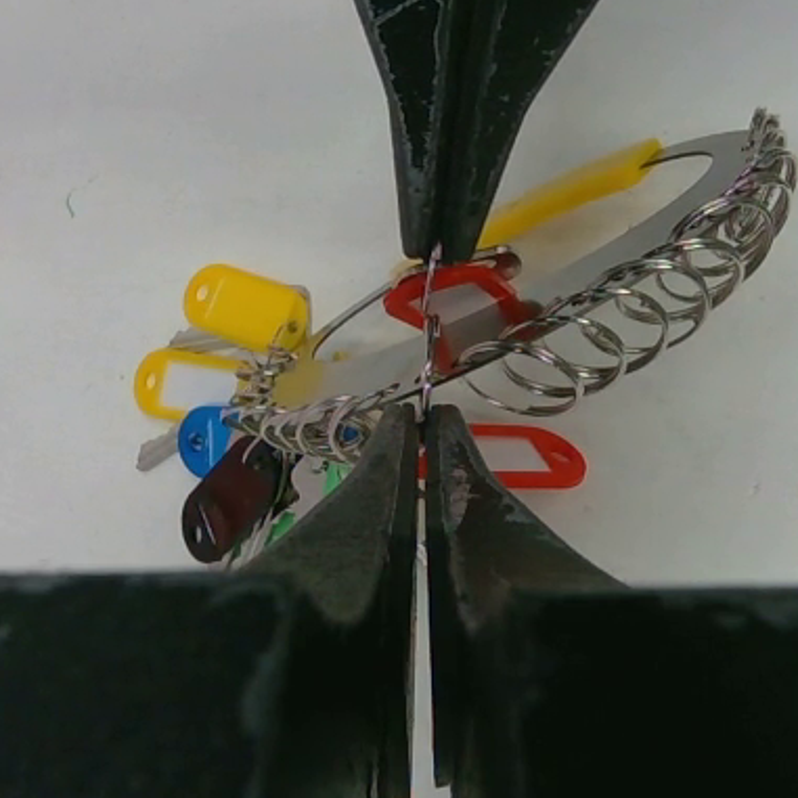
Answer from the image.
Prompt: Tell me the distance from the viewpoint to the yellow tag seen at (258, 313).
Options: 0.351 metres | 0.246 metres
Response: 0.246 metres

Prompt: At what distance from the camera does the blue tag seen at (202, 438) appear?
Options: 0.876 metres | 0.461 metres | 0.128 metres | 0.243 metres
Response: 0.243 metres

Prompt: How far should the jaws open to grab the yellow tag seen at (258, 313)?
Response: 0.022 metres

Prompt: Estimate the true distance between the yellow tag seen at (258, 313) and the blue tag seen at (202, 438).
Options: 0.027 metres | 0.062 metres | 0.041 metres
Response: 0.041 metres

